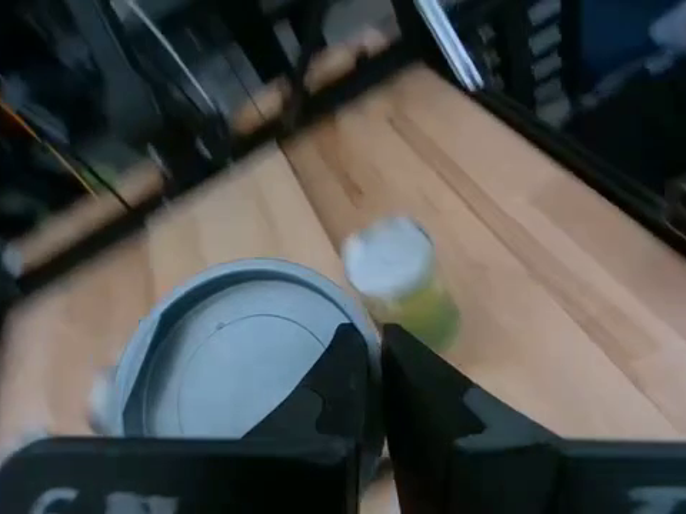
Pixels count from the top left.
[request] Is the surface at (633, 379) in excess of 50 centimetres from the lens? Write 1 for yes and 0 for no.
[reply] 0
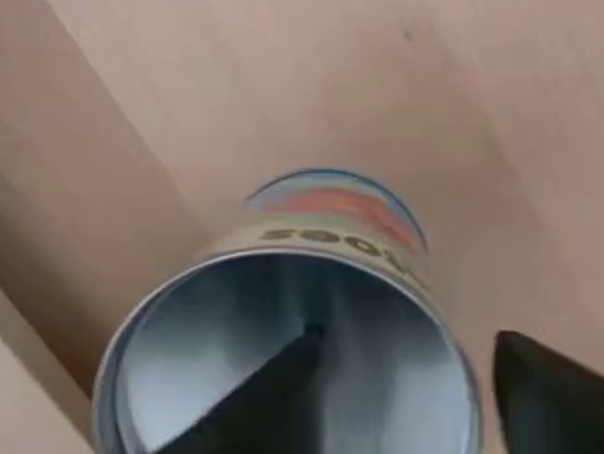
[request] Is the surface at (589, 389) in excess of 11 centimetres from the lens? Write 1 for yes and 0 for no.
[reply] 0
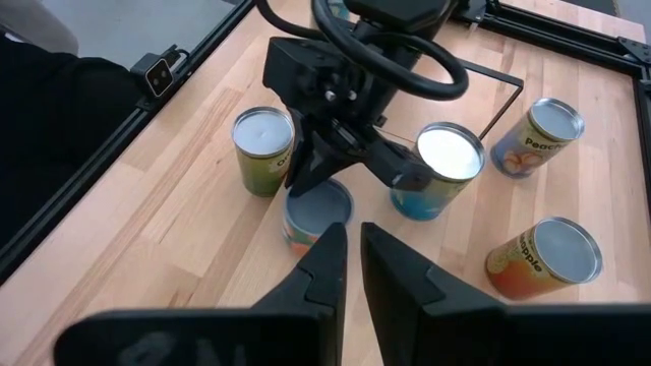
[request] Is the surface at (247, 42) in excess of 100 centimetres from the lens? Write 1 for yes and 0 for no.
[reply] 0
